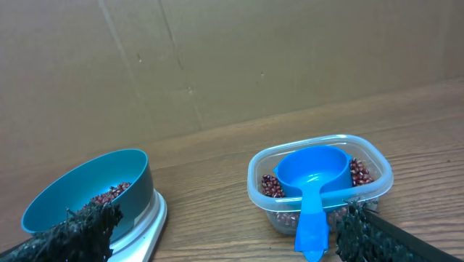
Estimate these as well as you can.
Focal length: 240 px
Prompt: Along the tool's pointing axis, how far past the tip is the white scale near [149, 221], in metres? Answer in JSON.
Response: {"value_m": 0.175}

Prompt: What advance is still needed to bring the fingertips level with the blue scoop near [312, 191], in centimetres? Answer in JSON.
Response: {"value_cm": 12.3}

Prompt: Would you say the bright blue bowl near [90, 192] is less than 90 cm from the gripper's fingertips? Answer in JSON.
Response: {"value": true}

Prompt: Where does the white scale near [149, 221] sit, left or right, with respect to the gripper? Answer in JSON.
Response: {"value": "left"}

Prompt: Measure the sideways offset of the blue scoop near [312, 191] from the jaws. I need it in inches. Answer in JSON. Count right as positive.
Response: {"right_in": 3.3}

